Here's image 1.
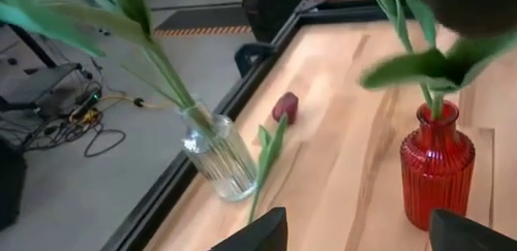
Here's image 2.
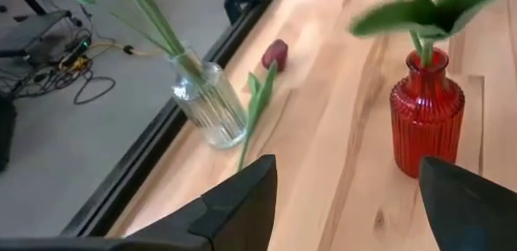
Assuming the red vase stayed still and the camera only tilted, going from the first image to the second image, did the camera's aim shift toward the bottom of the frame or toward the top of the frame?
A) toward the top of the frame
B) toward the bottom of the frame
B

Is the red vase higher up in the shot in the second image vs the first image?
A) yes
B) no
A

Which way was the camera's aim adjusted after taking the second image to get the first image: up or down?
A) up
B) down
A

